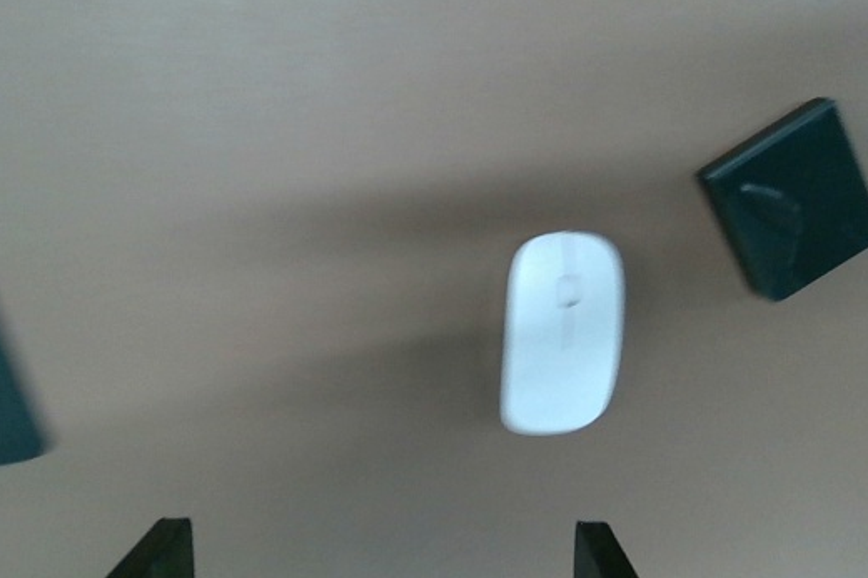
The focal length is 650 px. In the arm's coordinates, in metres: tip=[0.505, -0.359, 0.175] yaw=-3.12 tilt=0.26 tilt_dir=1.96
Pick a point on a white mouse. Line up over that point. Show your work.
White mouse: at (566, 276)
Where the gripper would land: (370, 295)
Error right in the picture ≈ 0.100 m
Error up in the picture ≈ 0.010 m
Picture right, in the arm's axes = (cos(yaw), sin(yaw)) = (cos(-3.12), sin(-3.12)) = (-1.000, -0.022)
Picture up, in the arm's axes = (-sin(yaw), cos(yaw)) = (0.022, -1.000)
Move = error right * picture right + error up * picture up = 0.100 * (-1.000, -0.022) + 0.010 * (0.022, -1.000) = (-0.100, -0.012) m
New position = tip + move = (0.505, -0.359) + (-0.100, -0.012) = (0.405, -0.371) m
Distance to move = sqrt((-0.100)^2 + (-0.012)^2) = 0.101 m
Lined up to begin with (within 0.02 m)? 0.101 >= 0.02, so no
